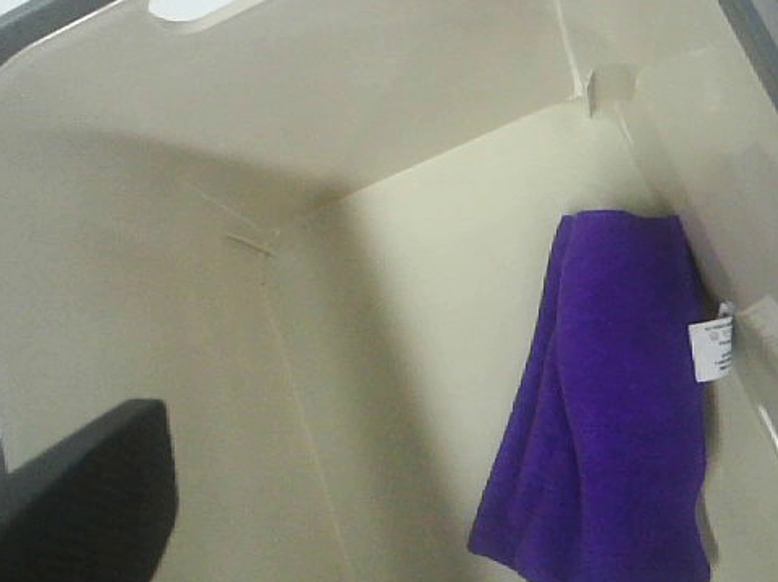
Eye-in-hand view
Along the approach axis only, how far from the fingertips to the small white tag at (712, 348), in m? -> About 0.213 m.
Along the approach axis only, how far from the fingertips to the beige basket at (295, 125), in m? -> About 0.252 m.
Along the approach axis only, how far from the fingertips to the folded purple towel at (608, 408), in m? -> About 0.195 m.
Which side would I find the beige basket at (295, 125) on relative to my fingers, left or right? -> The beige basket at (295, 125)? left.
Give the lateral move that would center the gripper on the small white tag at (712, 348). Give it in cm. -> Roughly 10.3 cm to the right.
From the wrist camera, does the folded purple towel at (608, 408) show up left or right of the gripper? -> My answer: right.
